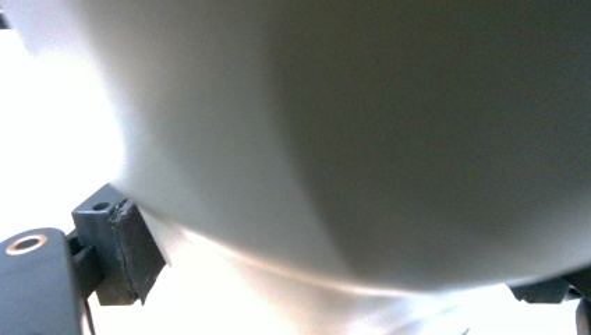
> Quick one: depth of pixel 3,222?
Roughly 0.214 m from the viewpoint.
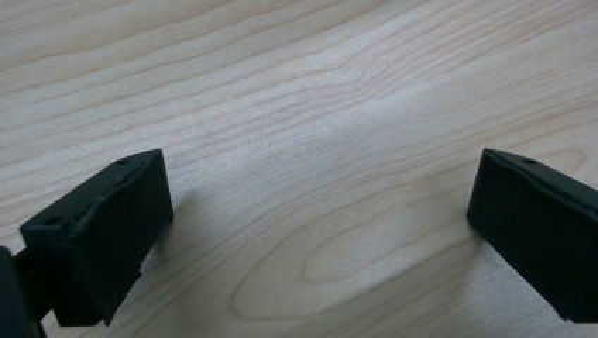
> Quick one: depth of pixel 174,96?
Roughly 0.111 m from the viewpoint.
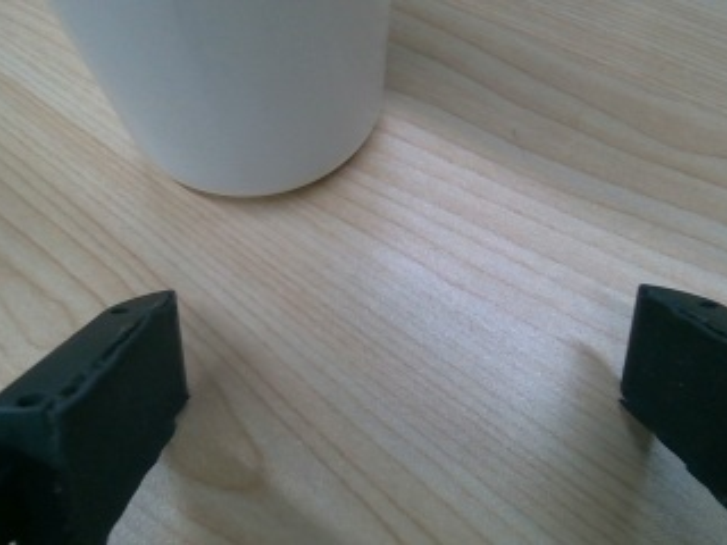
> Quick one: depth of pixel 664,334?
Roughly 0.075 m from the viewpoint.
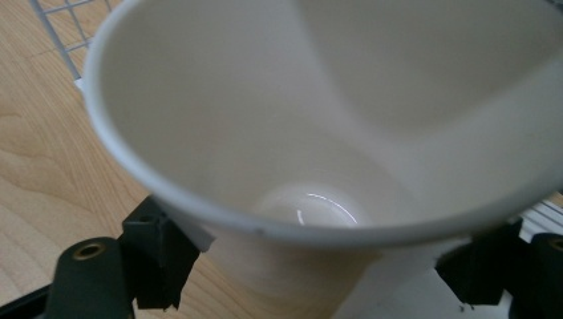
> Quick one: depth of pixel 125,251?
Roughly 0.067 m from the viewpoint.
